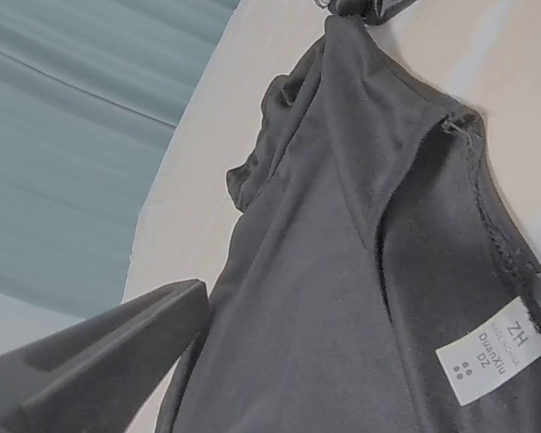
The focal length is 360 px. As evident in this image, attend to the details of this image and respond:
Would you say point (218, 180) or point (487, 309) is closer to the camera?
point (487, 309)

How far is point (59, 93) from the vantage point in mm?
1474

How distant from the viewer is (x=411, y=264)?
12.9 centimetres

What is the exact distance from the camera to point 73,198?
1.854 meters

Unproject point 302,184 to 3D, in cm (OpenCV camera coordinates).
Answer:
(2.1, -2.0, 23.5)

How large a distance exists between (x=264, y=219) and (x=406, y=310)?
157 mm

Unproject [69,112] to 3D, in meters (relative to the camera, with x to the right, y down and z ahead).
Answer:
(-0.929, -0.408, 1.540)

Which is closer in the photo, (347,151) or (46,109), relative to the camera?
(347,151)

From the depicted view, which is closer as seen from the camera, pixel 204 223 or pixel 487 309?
pixel 487 309

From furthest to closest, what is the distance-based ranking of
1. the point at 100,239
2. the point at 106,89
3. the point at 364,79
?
the point at 100,239, the point at 106,89, the point at 364,79

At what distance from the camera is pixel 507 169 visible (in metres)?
0.108

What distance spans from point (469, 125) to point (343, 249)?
0.277 ft

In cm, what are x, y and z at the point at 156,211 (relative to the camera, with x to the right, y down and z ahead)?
(-31.6, -0.6, 102.6)

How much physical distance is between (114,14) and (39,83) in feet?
1.544

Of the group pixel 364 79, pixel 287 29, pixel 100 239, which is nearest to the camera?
pixel 364 79

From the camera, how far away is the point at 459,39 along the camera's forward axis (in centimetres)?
13.8

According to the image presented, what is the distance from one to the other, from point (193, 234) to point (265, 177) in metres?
0.264

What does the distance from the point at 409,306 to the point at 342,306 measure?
0.043 metres

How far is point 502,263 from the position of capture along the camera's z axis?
4.15 inches

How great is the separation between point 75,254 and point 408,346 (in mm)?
2324

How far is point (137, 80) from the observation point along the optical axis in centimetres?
148.9

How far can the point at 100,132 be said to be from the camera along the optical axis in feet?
5.323

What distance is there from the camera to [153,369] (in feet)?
0.282
